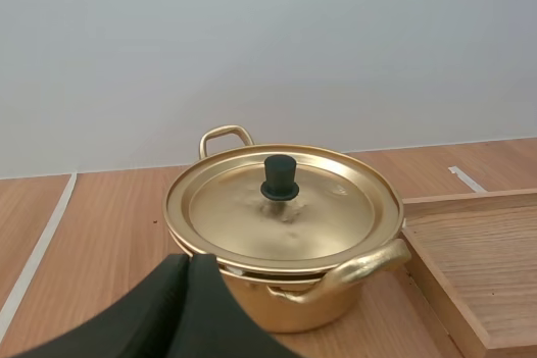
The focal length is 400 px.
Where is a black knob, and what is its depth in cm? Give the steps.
Position in the image: (280, 176)
Edge pixels: (279, 154), (279, 201)
Size in the image = 201 - 154 = 47 px
Real size ~ 3.3 cm
Distance = focal length * real size / size in the image = 400 * 3.3 / 47 = 28.1 cm
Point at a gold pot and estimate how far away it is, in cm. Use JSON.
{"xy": [293, 236], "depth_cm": 25.0}
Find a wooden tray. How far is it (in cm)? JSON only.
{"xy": [472, 255], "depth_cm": 31.9}
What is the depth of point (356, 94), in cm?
47.2
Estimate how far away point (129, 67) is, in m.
0.433
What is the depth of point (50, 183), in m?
0.471
